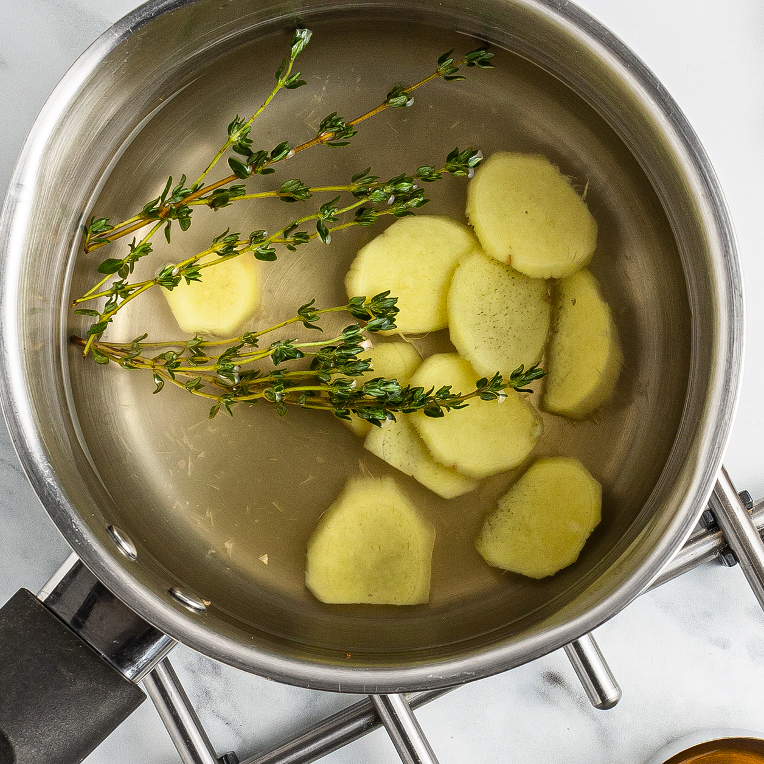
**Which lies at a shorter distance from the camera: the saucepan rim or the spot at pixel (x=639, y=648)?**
The saucepan rim

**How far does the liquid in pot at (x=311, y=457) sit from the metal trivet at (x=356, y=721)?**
2.4 inches

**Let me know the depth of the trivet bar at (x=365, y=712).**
11.9 inches

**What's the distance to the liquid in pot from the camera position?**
11.9 inches

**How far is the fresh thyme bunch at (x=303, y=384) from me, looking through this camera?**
11.5 inches

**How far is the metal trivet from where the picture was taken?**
11.9 inches

